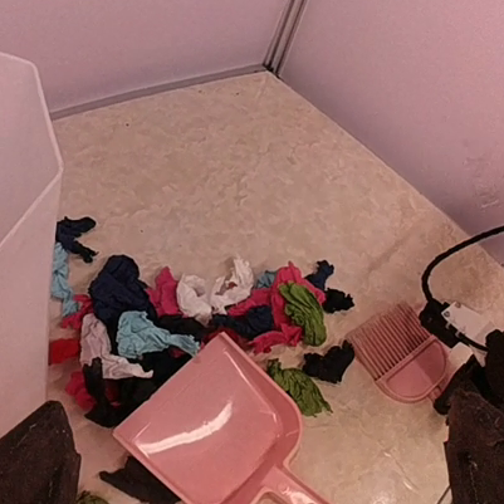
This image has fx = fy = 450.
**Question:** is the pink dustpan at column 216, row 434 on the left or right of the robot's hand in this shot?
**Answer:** Left

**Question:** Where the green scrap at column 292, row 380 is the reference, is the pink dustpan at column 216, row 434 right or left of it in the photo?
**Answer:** Left

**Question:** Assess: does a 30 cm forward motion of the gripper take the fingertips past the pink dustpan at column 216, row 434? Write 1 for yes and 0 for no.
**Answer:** 1

